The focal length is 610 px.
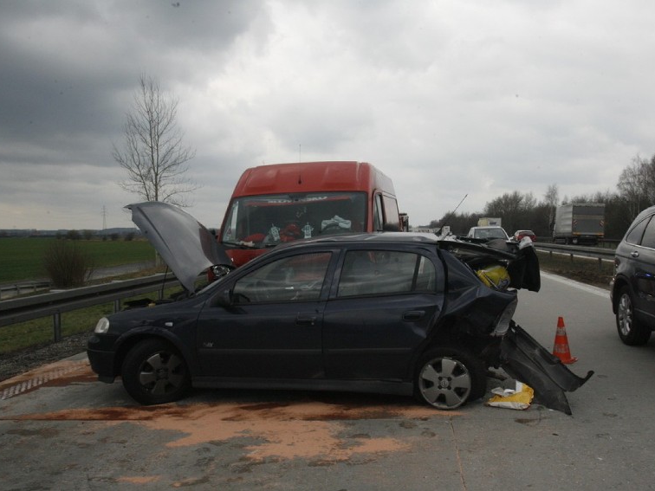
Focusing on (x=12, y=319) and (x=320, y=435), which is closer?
(x=320, y=435)

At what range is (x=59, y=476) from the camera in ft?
12.9

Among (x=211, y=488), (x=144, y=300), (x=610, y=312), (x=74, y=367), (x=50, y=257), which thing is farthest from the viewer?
(x=50, y=257)

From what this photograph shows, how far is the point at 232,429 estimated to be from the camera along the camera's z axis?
474 cm

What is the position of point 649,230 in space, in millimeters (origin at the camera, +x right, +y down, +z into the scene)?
(4047, -185, 7513)

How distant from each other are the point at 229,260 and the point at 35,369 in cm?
292

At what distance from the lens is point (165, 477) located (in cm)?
386

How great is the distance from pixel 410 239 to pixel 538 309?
23.3 feet

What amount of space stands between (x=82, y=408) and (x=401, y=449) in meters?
3.04

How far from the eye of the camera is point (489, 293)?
5.10m

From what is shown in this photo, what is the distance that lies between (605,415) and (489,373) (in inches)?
40.0

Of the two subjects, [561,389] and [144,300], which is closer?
[561,389]

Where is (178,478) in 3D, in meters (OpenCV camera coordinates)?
(-0.93, 1.47, 3.84)

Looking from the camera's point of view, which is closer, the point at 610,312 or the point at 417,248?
the point at 417,248

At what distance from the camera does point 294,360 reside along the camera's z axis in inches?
205

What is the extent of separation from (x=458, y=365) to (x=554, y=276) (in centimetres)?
1645

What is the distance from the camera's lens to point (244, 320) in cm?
531

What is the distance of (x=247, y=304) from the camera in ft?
17.7

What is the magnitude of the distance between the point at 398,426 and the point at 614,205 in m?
65.6

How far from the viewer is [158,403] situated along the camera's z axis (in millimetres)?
5504

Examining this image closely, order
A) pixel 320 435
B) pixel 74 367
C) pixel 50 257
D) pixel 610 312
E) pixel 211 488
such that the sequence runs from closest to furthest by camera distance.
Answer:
1. pixel 211 488
2. pixel 320 435
3. pixel 74 367
4. pixel 610 312
5. pixel 50 257

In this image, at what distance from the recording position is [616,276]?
8.08 meters

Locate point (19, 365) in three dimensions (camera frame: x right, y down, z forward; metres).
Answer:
(-3.97, 1.54, 7.93)
